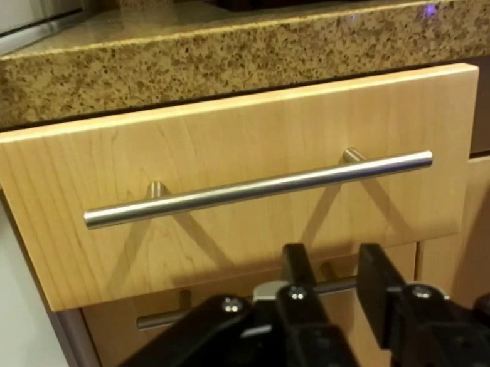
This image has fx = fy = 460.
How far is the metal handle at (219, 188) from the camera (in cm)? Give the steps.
True size ~ 20.4 cm
Edge pixels: (84, 214), (427, 150)
Apparent size = sqrt((427 - 84)**2 + (214 - 150)**2) = 349 px
Depth = focal length * true size / apparent size = 460 * 20.4 / 349 = 26.9 cm
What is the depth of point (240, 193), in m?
0.267
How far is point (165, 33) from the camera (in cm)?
28.8
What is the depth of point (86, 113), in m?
0.285
